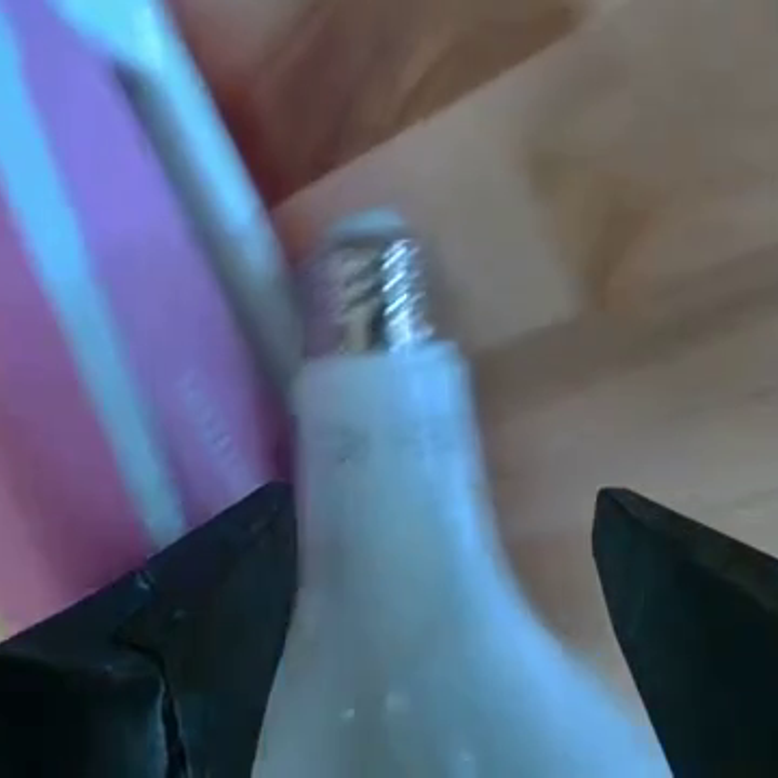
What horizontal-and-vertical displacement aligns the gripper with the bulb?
right: 0.000 metres and down: 0.023 metres
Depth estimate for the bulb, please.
roughly 0.106 metres
